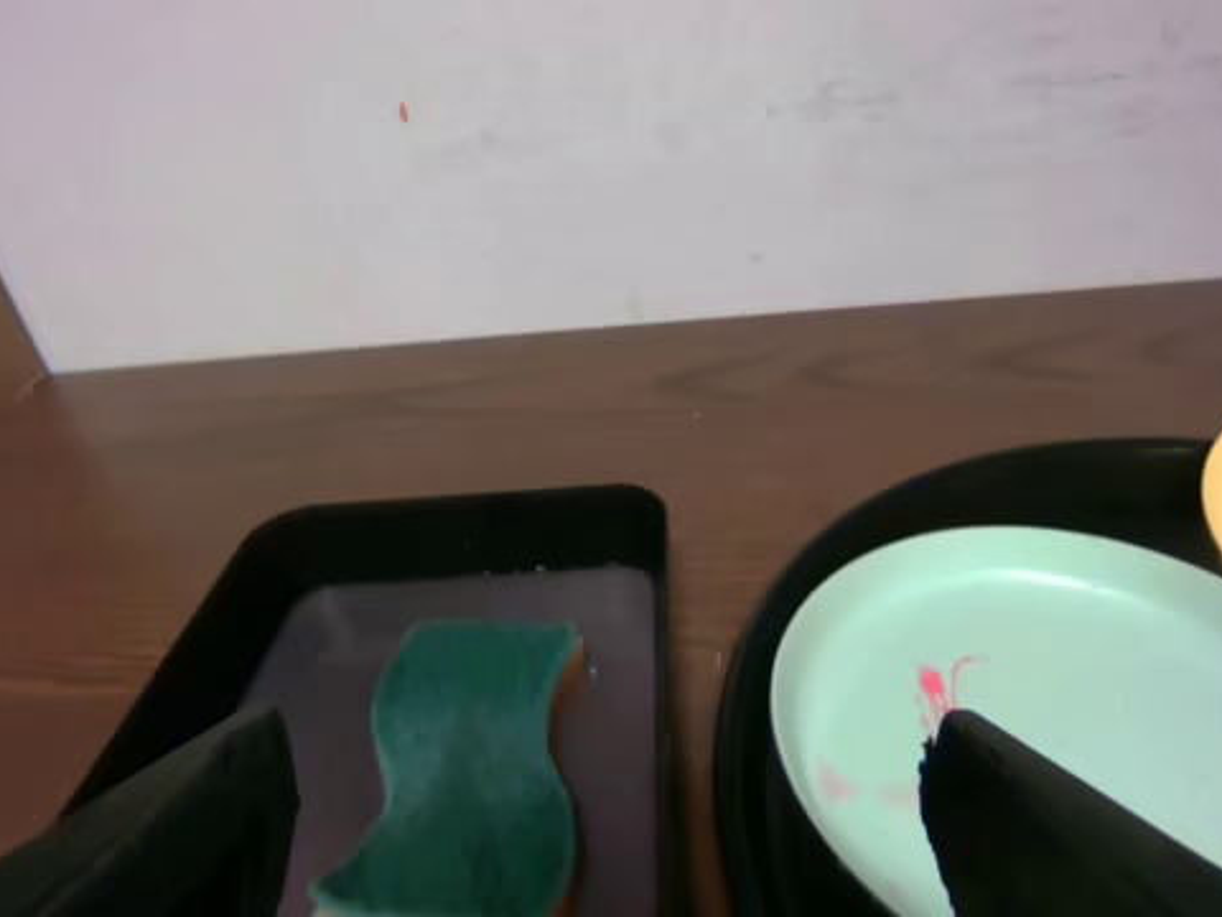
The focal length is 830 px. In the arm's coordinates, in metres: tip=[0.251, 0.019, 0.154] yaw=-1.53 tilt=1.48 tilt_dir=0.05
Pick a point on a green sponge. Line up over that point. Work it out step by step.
Green sponge: at (464, 854)
Going straight down, the gripper lands: below the picture
Error right in the picture ~ -0.055 m
Error up in the picture ~ 0.077 m
Picture right, in the arm's axes = (cos(yaw), sin(yaw)) = (cos(-1.53), sin(-1.53)) = (0.041, -0.999)
Picture up, in the arm's axes = (-sin(yaw), cos(yaw)) = (0.999, 0.041)
Move = error right * picture right + error up * picture up = -0.055 * (0.041, -0.999) + 0.077 * (0.999, 0.041) = (0.075, 0.058) m
Target = tip + move = (0.251, 0.019) + (0.075, 0.058) = (0.326, 0.077) m
Distance to move = sqrt(0.075**2 + 0.058**2) = 0.095 m
Already lined up (within 0.02 m)? 0.095 >= 0.02, so no
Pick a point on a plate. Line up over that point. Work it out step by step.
Plate: at (1065, 632)
Going straight down, the gripper lands: below the picture
Error right in the picture ~ 0.156 m
Error up in the picture ~ 0.165 m
Picture right, in the arm's axes = (cos(yaw), sin(yaw)) = (cos(-1.53), sin(-1.53)) = (0.041, -0.999)
Picture up, in the arm's axes = (-sin(yaw), cos(yaw)) = (0.999, 0.041)
Move = error right * picture right + error up * picture up = 0.156 * (0.041, -0.999) + 0.165 * (0.999, 0.041) = (0.171, -0.149) m
Target = tip + move = (0.251, 0.019) + (0.171, -0.149) = (0.422, -0.130) m
Distance to move = sqrt(0.171**2 + (-0.149)**2) = 0.227 m
Already lined up (within 0.02 m)? 0.227 >= 0.02, so no
